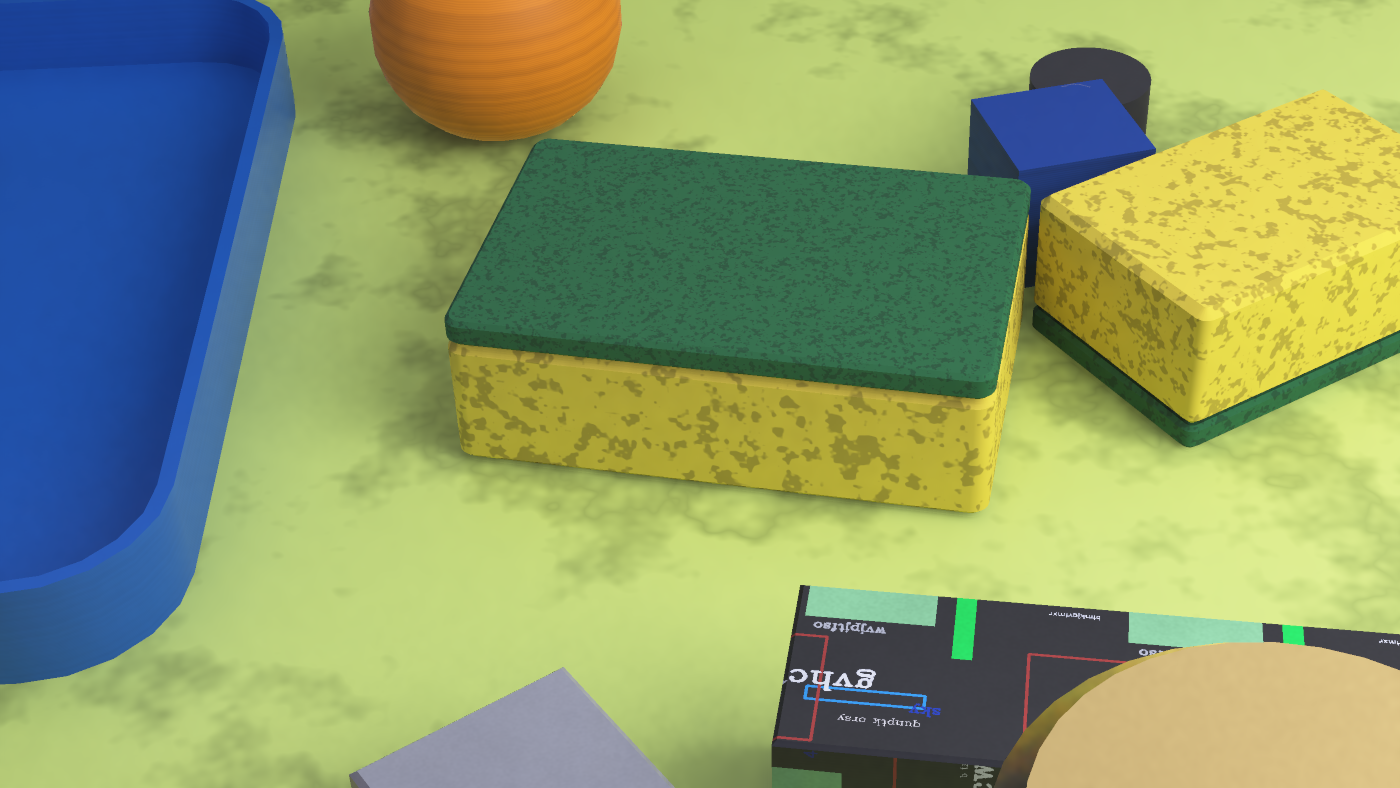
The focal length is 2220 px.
At what distance from the camera does the spot at column 469, row 283 appear (mm)? 470 mm
is the spot at column 67, row 469 behind the spot at column 1174, row 738 depth-wise yes
i need the depth for the sponge seen at column 1230, row 267
Use mm. 466 mm
What's the distance to the spot at column 652, row 459 from the camera position (mm)? 470 mm
Say how far the spot at column 11, row 357 is from the sponge seen at column 1230, row 267. Use mm. 274 mm
I'd like the distance from the camera to the spot at column 1090, row 82. Use mm. 534 mm
Estimate the distance from the camera to the spot at column 713, row 554. Use mm. 455 mm
Give the depth of the spot at column 11, row 357 relative to the camera. Use mm. 512 mm
